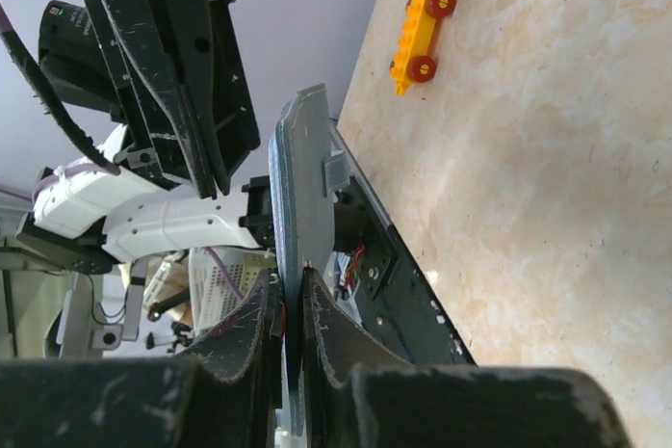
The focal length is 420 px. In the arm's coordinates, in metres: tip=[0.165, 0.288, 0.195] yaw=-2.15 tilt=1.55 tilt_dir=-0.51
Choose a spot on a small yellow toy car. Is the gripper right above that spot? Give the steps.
Small yellow toy car: pixel (419, 72)
Going straight down, the gripper lands at: (661, 334)
Error right in the image ≈ -0.080 m
Error up in the image ≈ 0.306 m
Image right, in the arm's axes = (cos(yaw), sin(yaw)) = (cos(-2.15), sin(-2.15)) = (-0.547, -0.837)
Image up, in the arm's axes = (-sin(yaw), cos(yaw)) = (0.837, -0.547)
Move = error right * image right + error up * image up = -0.080 * (-0.547, -0.837) + 0.306 * (0.837, -0.547) = (0.300, -0.100) m
Target = tip + move = (0.165, 0.288) + (0.300, -0.100) = (0.465, 0.188) m
Length of the move = sqrt(0.300^2 + (-0.100)^2) = 0.316 m
Lined up (within 0.02 m)? 0.316 >= 0.02, so no
